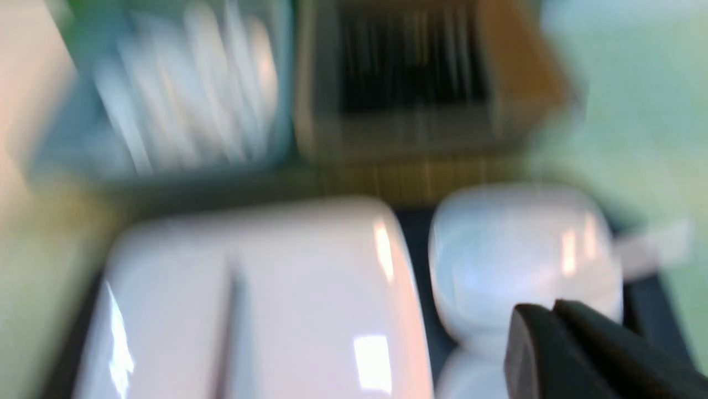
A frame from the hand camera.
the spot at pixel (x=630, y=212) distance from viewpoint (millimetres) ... 387
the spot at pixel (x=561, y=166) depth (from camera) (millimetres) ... 428
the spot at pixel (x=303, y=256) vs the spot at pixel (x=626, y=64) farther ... spot at pixel (x=626, y=64)
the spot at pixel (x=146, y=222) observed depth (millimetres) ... 451
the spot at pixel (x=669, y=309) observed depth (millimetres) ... 319
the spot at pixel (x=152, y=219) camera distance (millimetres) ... 452
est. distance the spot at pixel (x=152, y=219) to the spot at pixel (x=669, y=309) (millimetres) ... 409
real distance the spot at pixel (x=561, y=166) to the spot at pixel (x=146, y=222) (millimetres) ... 366
